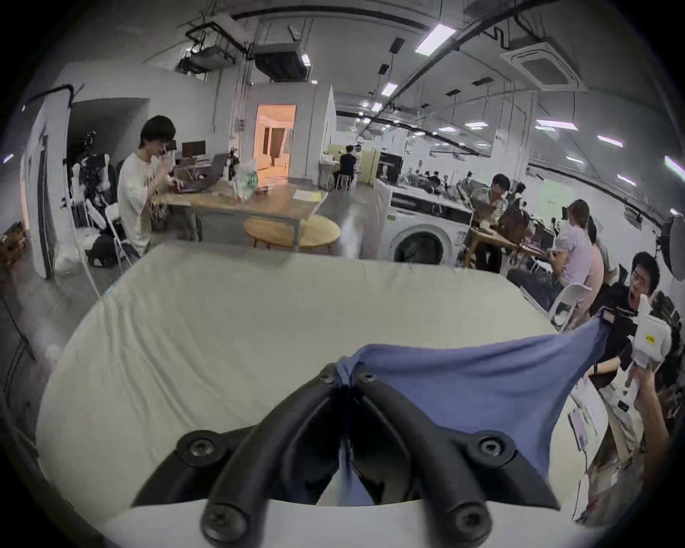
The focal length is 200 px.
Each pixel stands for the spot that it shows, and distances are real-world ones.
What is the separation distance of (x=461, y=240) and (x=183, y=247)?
159.3cm

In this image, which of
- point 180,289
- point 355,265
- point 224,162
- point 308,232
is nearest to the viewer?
point 180,289

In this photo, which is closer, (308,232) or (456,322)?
(456,322)

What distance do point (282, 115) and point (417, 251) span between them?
582.3cm

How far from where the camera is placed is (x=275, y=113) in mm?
4382

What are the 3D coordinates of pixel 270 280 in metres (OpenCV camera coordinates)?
(-0.242, 0.021, 0.659)

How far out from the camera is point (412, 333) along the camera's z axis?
552mm

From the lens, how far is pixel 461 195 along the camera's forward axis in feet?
4.276

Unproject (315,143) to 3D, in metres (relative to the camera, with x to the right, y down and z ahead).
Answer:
(-0.763, -3.626, 4.863)

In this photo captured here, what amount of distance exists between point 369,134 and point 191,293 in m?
7.487

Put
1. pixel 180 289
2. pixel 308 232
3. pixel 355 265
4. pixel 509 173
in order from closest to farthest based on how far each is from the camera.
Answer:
pixel 180 289
pixel 355 265
pixel 308 232
pixel 509 173

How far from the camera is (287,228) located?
1.474 meters

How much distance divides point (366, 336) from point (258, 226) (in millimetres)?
1240

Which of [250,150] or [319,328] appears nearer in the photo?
[319,328]

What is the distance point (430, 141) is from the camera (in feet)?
19.363

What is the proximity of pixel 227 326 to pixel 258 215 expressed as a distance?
0.517 m

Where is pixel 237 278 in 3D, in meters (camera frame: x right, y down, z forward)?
(-0.357, 0.014, 0.631)

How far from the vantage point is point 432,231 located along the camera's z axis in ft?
3.813

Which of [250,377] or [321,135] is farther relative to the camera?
[321,135]

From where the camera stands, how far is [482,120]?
4.566 meters

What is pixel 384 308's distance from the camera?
634mm

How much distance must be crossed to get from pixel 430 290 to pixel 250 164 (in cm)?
95.2

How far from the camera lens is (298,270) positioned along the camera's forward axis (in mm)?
743
